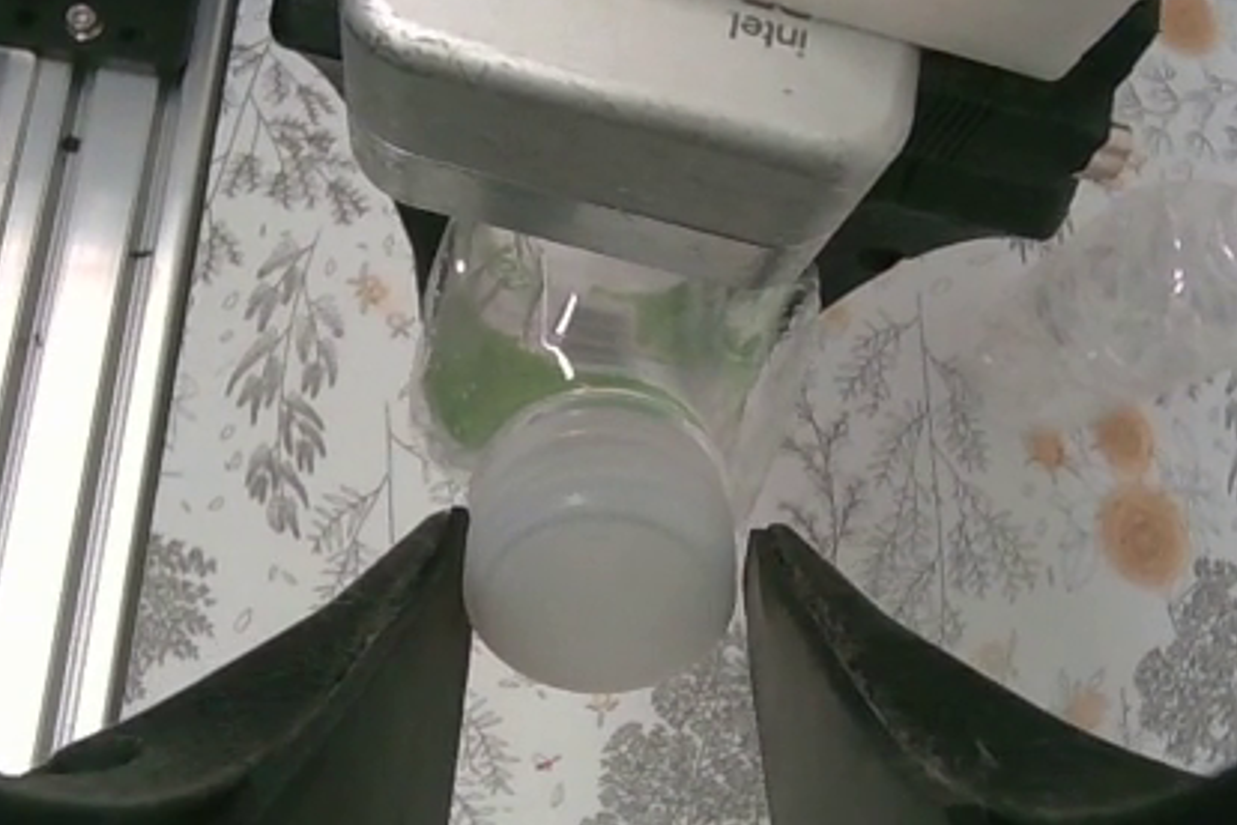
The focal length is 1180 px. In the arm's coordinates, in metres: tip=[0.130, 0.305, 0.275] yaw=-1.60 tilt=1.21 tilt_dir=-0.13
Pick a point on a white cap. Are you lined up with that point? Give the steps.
White cap: pixel (596, 560)
Where the gripper would land if it went straight down: (607, 547)
Offset right in the picture ≈ -0.004 m
Offset up in the picture ≈ -0.005 m
Picture right, in the arm's axes = (cos(yaw), sin(yaw)) = (cos(-1.60), sin(-1.60)) = (-0.029, -1.000)
Picture up, in the arm's axes = (-sin(yaw), cos(yaw)) = (1.000, -0.029)
Move = offset right × picture right + offset up × picture up = -0.004 × (-0.029, -1.000) + (-0.005) × (1.000, -0.029) = (-0.005, 0.004) m
New position = tip + move = (0.130, 0.305) + (-0.005, 0.004) = (0.125, 0.309) m
Length of the move = √((-0.005)² + 0.004²) = 0.006 m
Lined up (within 0.02 m)? 0.006 < 0.02, so yes
